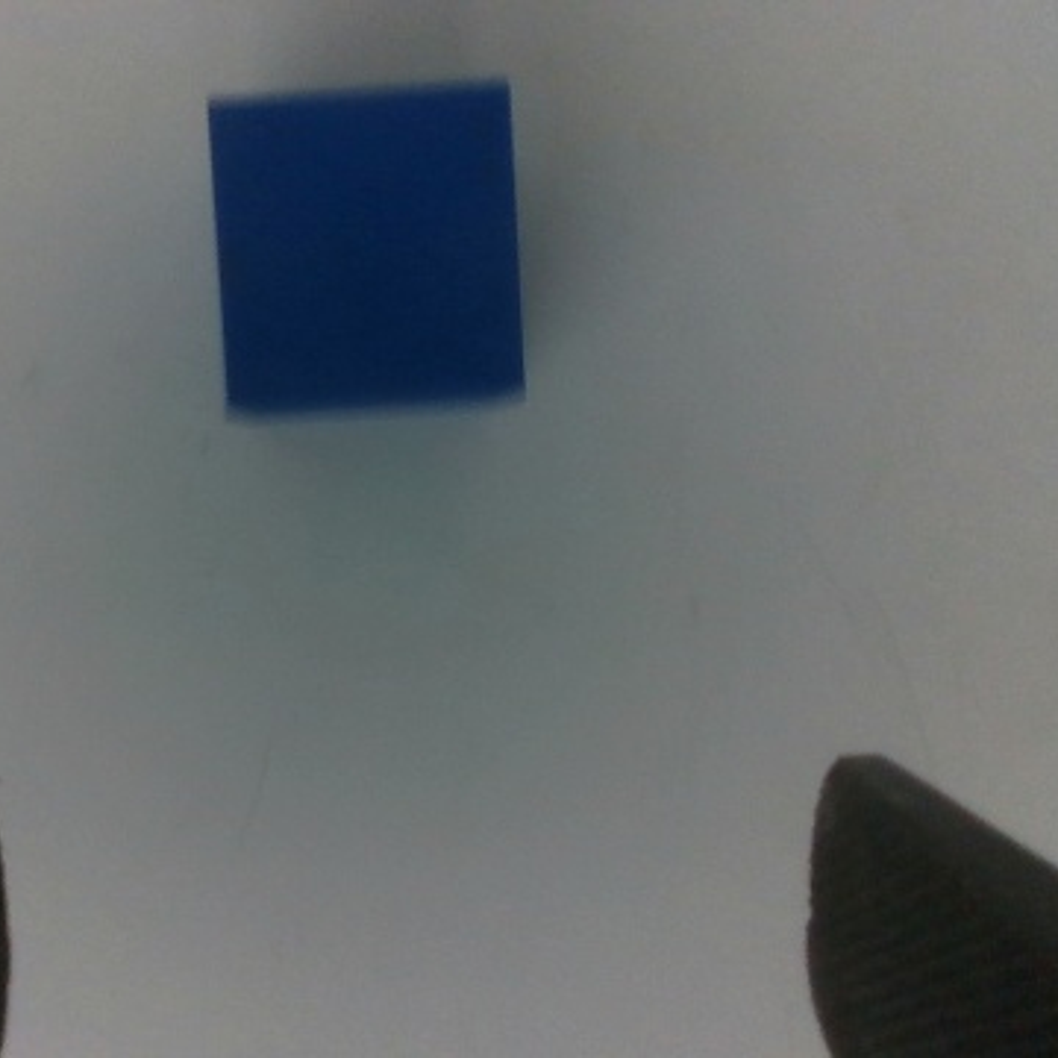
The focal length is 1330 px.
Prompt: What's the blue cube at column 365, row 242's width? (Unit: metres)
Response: 0.049 metres.

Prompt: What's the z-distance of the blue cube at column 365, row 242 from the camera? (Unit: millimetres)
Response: 216 millimetres.

